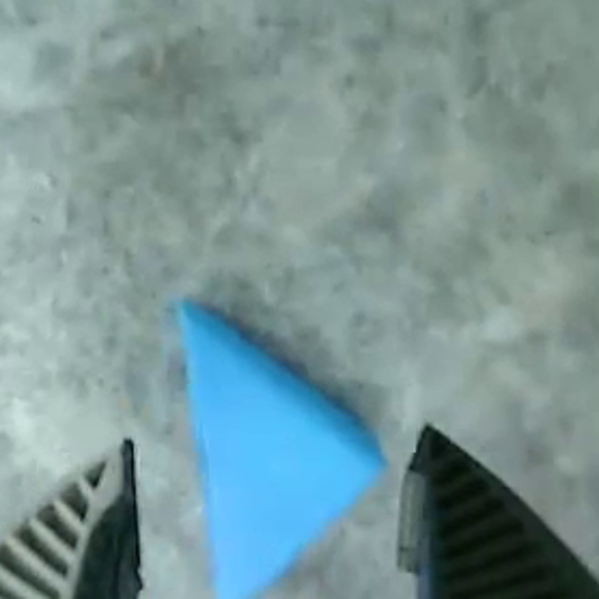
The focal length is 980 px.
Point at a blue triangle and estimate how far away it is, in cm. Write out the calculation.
Position in the image: (276, 447)
Edges: (198, 464), (375, 439)
Span in pixels = √((375 - 198)² + (464 - 439)²) = 179 px
True span ≈ 2.3 cm
Distance from the camera = focal length · true span / span in pixels = 980 · 2.3 / 179 = 12.6 cm
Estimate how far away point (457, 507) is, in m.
0.11
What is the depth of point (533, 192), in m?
0.12
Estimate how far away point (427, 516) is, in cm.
10.8
